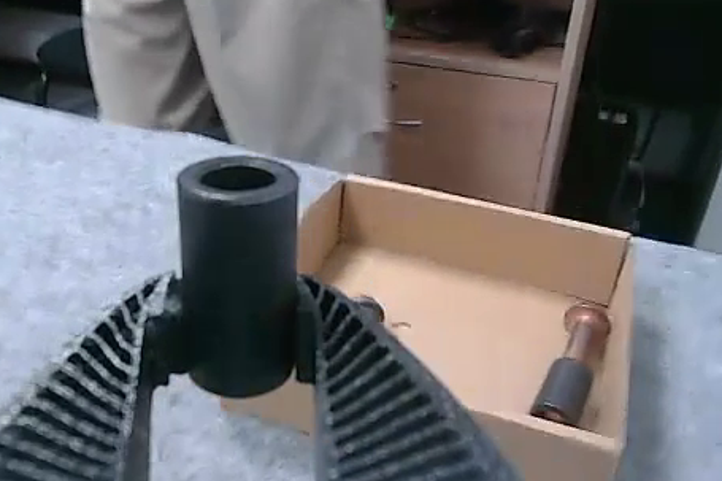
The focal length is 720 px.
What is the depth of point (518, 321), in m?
0.35
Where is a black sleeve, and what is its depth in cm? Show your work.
Position in the image: (238, 273)
Edges: (231, 156), (231, 397)
Span in pixels = 397 - 156 = 241 px
True span ≈ 4.1 cm
Distance from the camera = focal length * true span / span in pixels = 720 * 4.1 / 241 = 12.2 cm
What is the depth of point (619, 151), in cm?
138.2
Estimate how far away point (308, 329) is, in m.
0.12
